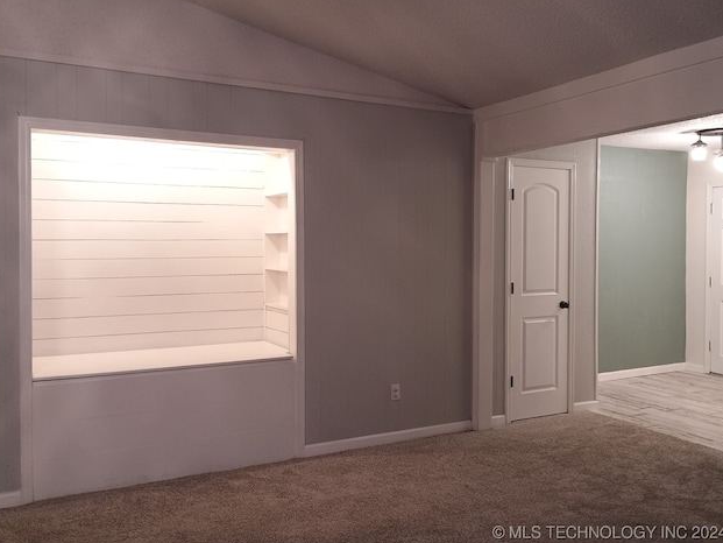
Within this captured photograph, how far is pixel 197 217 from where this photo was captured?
15.7ft

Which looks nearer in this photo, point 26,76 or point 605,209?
point 26,76

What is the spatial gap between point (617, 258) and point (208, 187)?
4240 millimetres

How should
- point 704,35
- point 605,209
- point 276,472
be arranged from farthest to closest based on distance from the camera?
point 605,209
point 276,472
point 704,35

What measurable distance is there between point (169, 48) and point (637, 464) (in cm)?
376

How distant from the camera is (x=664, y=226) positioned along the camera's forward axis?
286 inches

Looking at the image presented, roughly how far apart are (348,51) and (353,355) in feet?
6.42

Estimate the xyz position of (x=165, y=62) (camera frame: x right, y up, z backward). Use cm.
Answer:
(-112, 120, -395)

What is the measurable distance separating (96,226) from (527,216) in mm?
3133

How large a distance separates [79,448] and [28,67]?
205 centimetres

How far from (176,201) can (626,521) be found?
11.0ft

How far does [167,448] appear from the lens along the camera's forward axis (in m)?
4.01

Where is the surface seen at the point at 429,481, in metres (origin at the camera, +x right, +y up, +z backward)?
(0.39, -1.20, -3.96)

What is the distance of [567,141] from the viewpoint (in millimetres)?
4272

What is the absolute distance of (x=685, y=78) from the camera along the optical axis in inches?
137

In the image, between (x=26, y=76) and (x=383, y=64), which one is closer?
(x=26, y=76)

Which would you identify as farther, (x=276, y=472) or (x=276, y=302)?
(x=276, y=302)

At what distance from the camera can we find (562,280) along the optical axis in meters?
5.54

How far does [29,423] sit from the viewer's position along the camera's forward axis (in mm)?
3646

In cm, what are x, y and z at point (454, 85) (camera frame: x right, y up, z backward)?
(61, 123, -456)

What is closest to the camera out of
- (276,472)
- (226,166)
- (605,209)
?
(276,472)

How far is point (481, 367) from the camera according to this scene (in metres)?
5.10

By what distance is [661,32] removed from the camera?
10.8ft
